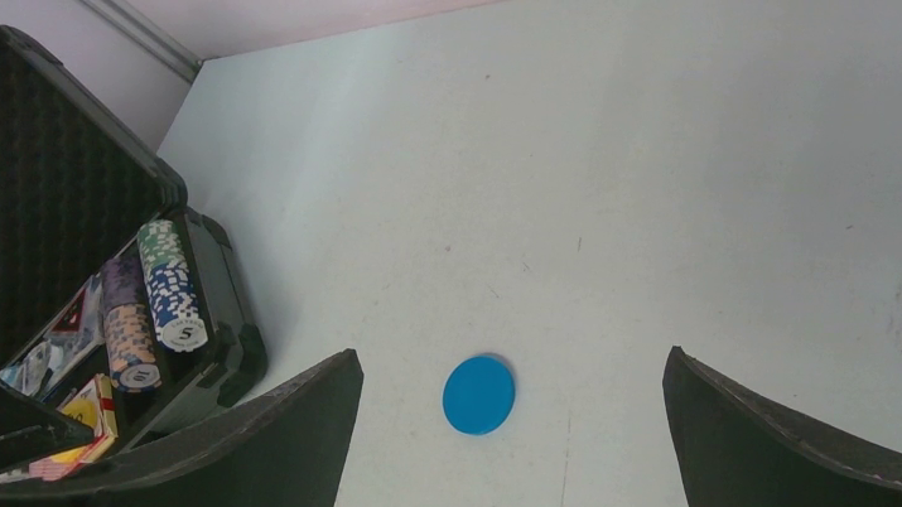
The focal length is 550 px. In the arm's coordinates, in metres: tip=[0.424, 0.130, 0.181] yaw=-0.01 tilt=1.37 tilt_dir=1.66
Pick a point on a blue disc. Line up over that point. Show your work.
Blue disc: pixel (478, 387)
Going straight down, the gripper lands at: (659, 461)
Gap right in the image ≈ -0.109 m
Gap up in the image ≈ 0.055 m
Image right, in the arm's axes = (cos(yaw), sin(yaw)) = (cos(-0.01), sin(-0.01)) = (1.000, -0.010)
Image up, in the arm's axes = (-sin(yaw), cos(yaw)) = (0.010, 1.000)
Move = gap right · image right + gap up · image up = -0.109 · (1.000, -0.010) + 0.055 · (0.010, 1.000) = (-0.108, 0.056) m
New position = tip + move = (0.424, 0.130) + (-0.108, 0.056) = (0.316, 0.186) m
Distance to move = √((-0.108)² + 0.056²) = 0.122 m
Lined up already (within 0.02 m)? 0.122 ≥ 0.02, so no
